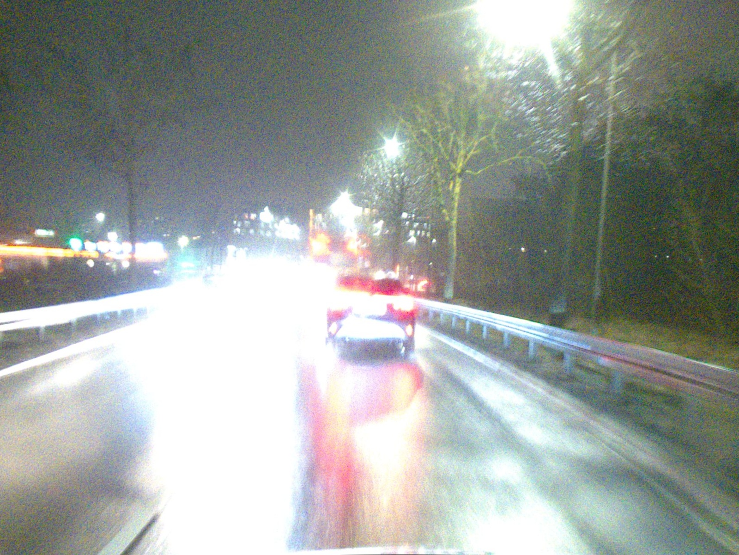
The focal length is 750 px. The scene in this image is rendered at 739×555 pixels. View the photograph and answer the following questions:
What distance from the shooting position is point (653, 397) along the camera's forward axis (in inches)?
358

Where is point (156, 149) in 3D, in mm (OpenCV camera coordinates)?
(-7548, -4350, 26810)

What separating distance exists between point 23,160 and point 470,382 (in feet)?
30.7

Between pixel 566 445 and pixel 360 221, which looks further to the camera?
pixel 360 221

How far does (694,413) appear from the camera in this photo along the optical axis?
24.4 ft

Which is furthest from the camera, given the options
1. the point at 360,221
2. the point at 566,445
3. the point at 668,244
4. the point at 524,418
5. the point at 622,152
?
the point at 360,221

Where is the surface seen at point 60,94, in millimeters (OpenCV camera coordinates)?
(-9919, -5603, 24374)

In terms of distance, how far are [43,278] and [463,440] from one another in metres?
25.1

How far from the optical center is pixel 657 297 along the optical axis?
104ft

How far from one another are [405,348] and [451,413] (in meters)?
4.92

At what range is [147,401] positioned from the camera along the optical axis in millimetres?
8971

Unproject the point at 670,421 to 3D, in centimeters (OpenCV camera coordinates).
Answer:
(309, 141, 755)

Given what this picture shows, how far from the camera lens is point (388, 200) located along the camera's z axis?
3838 centimetres

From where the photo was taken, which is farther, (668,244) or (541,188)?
(541,188)

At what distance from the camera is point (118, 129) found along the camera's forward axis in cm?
2515

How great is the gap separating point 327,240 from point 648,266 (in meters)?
14.8

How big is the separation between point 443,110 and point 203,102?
8413 mm

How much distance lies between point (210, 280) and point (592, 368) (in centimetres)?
1248

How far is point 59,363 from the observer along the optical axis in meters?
12.8

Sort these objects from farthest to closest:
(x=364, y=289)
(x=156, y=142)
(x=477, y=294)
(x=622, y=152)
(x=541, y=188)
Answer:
(x=541, y=188) → (x=477, y=294) → (x=156, y=142) → (x=622, y=152) → (x=364, y=289)

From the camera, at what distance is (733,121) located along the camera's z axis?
37.2 m

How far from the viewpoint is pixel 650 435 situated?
273 inches

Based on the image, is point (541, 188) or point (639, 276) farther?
point (541, 188)
